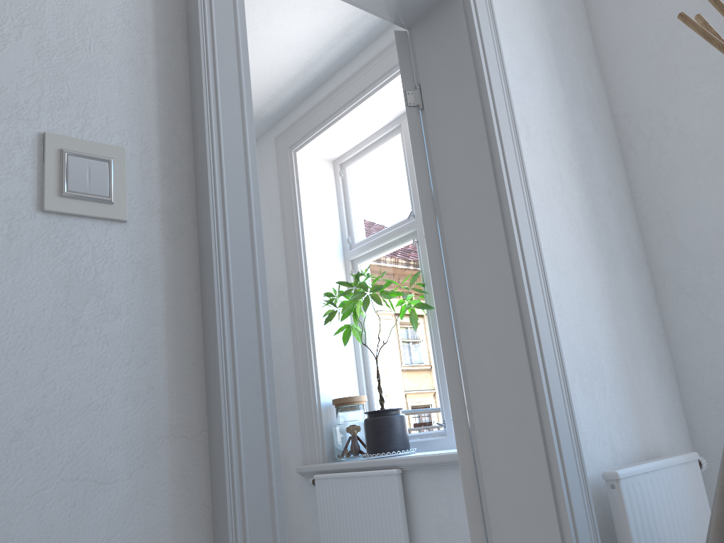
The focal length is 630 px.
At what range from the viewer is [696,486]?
1749 millimetres

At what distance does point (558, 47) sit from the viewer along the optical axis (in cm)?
218

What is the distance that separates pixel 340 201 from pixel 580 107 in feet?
6.92

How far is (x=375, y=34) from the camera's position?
3.37 metres

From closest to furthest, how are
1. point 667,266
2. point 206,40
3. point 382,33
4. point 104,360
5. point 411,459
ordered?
point 104,360 → point 206,40 → point 667,266 → point 411,459 → point 382,33

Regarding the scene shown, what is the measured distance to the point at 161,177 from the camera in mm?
1063

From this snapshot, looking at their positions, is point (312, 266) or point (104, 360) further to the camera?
point (312, 266)

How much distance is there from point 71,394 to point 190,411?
0.18m

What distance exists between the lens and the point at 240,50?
1187 mm

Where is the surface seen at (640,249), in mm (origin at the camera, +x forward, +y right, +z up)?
(2148, 953, 92)

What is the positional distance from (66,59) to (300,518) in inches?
123

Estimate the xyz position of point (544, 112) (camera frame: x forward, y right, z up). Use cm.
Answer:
(198, 58, 52)

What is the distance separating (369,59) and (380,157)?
63 cm

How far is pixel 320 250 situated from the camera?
3.88 metres

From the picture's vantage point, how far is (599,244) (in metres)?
1.98

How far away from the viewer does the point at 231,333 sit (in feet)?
3.32

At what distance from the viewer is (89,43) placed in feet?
3.43

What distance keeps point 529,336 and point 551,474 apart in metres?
0.33

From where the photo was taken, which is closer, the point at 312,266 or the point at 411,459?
the point at 411,459

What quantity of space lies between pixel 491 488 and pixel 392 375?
205 cm

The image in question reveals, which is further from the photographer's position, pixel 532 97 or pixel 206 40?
pixel 532 97

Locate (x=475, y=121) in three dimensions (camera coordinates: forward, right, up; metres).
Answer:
(1.73, 0.31, 0.43)

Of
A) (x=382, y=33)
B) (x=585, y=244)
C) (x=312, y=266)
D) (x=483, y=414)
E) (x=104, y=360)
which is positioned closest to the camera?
(x=104, y=360)
